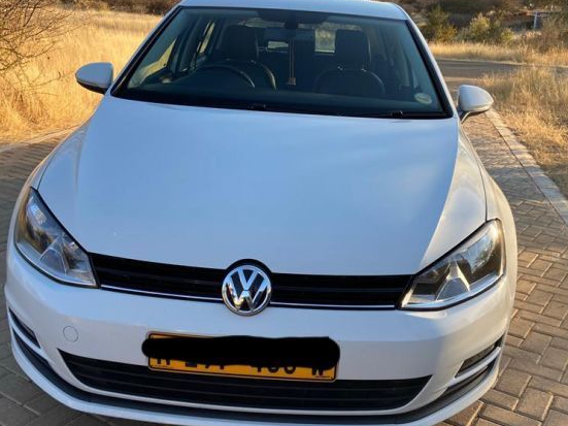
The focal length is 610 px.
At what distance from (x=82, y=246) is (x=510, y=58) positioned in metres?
26.8

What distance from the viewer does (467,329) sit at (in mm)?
1997

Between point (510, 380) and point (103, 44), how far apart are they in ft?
35.8

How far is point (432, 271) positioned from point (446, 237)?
161 mm

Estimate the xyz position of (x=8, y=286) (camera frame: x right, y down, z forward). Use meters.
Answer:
(-1.00, 0.27, 2.23)

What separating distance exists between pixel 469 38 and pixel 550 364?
123ft

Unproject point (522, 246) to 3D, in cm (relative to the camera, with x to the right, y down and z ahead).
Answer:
(179, 25, 451)

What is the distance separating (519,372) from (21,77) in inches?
300

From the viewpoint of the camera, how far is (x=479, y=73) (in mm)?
18752

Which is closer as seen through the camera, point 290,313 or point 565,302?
point 290,313

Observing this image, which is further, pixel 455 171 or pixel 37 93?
pixel 37 93

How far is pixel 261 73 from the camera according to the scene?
3287 mm

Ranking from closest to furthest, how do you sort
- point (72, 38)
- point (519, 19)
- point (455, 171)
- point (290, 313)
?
point (290, 313) < point (455, 171) < point (72, 38) < point (519, 19)

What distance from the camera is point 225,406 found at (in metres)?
1.95

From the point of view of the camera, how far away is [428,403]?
205 centimetres

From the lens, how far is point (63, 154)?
262 centimetres

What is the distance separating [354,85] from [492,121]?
730cm

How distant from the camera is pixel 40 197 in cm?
232

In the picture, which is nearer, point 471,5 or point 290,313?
point 290,313

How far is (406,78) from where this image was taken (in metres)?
3.34

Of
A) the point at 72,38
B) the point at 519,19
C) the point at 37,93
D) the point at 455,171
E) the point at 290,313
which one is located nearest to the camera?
the point at 290,313

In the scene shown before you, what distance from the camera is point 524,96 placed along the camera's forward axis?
11366 millimetres

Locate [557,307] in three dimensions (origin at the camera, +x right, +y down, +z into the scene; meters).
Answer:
(1.64, 0.57, 3.58)
